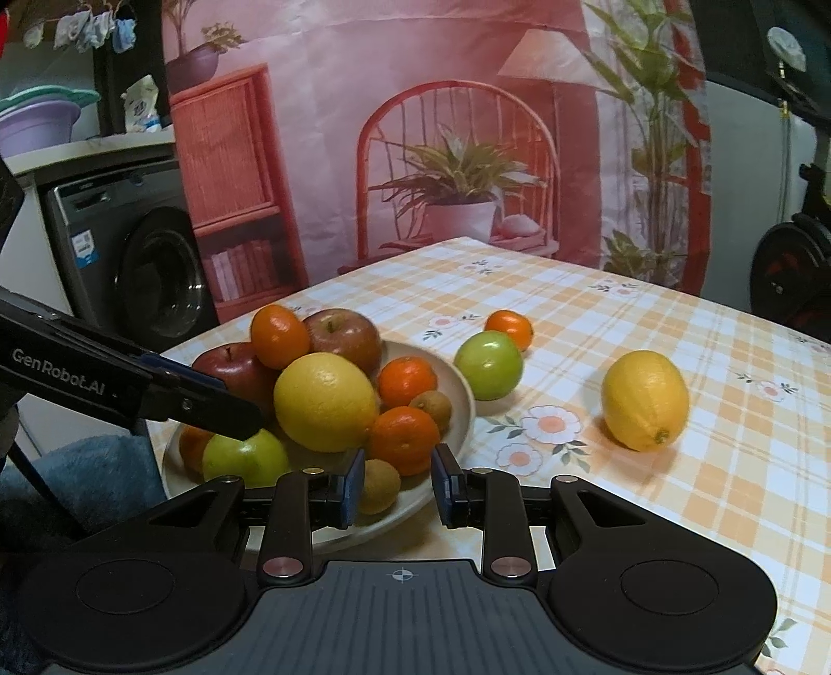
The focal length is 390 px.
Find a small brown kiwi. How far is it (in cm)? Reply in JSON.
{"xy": [379, 486], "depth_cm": 17.0}
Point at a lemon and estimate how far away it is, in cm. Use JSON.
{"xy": [644, 399], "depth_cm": 17.3}
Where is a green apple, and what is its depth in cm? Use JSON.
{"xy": [488, 365], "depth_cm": 24.2}
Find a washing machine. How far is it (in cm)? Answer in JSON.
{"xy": [135, 250], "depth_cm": 82.1}
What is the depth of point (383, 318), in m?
0.405
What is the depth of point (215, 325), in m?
1.120
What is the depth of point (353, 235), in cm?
71.2
